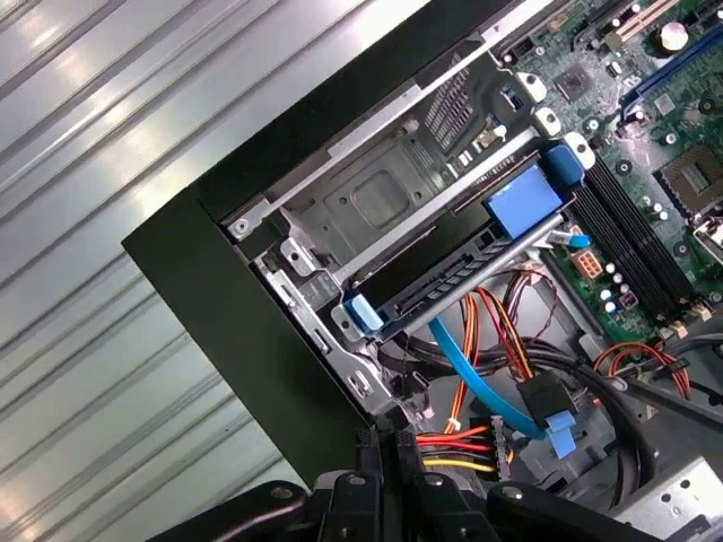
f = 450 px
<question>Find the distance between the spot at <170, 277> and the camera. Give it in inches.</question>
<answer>7.0 in</answer>
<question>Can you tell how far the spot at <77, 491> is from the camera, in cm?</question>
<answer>36.3 cm</answer>
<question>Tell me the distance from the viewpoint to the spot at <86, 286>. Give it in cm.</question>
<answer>35.8 cm</answer>
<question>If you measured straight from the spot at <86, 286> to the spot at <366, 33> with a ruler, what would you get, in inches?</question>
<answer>11.9 in</answer>
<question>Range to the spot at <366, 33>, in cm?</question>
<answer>34.9 cm</answer>
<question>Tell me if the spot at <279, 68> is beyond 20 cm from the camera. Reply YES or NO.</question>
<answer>YES</answer>
